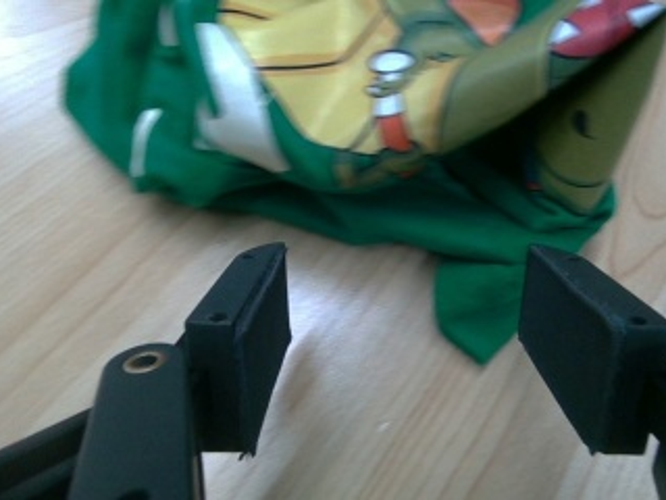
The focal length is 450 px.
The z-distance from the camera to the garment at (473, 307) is 11.9 cm.
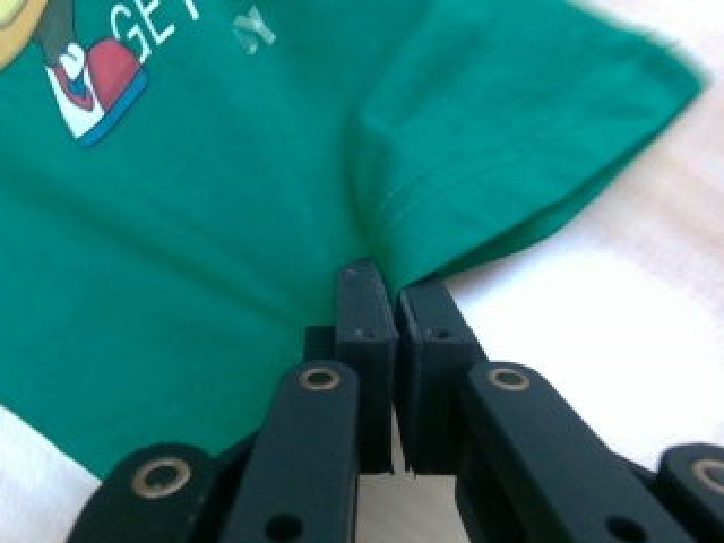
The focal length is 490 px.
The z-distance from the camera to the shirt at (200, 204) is 14.4 cm.
